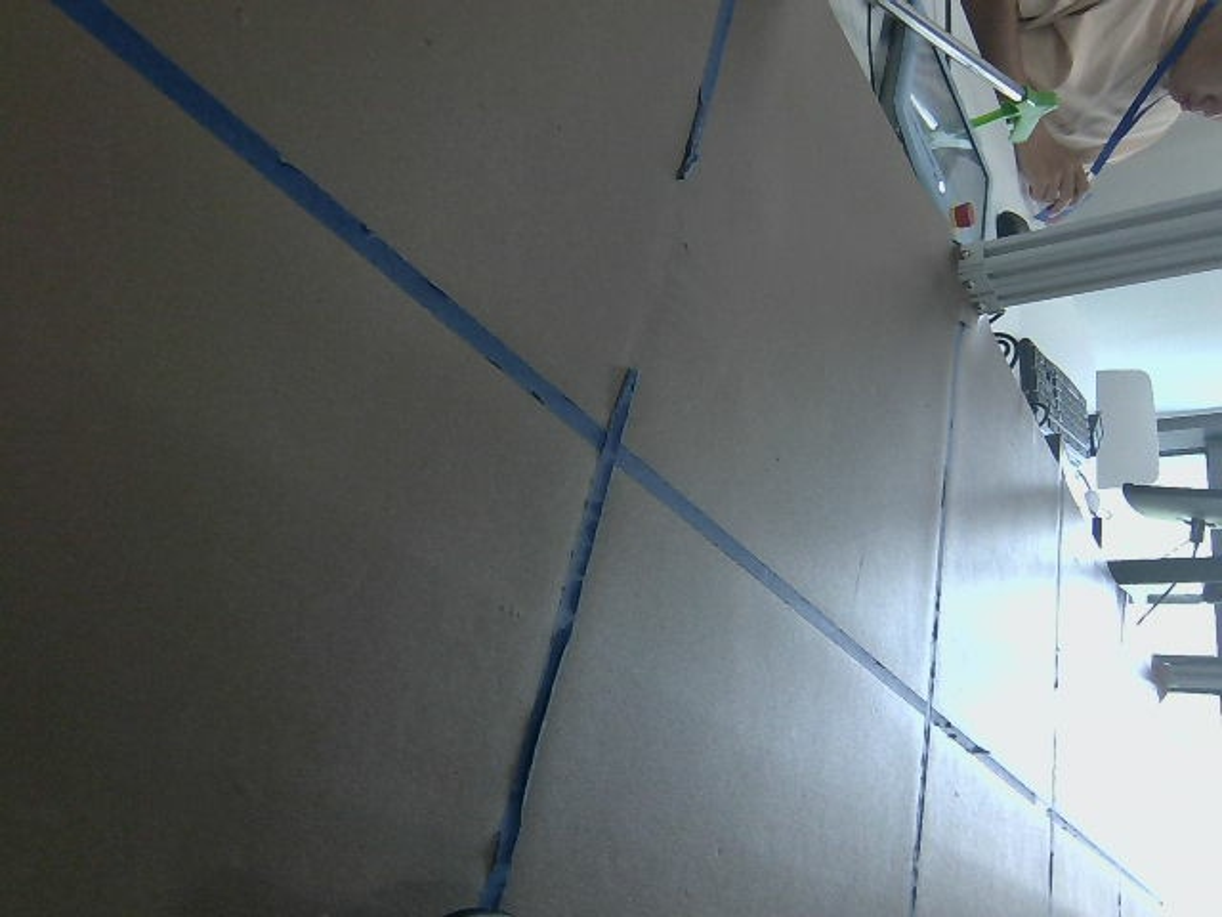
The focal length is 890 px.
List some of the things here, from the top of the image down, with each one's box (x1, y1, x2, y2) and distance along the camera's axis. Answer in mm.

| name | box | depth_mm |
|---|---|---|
| blue tape strip | [676, 0, 735, 180] | 454 |
| blue tape strip | [52, 0, 603, 445] | 222 |
| aluminum extrusion bar | [959, 193, 1222, 311] | 677 |

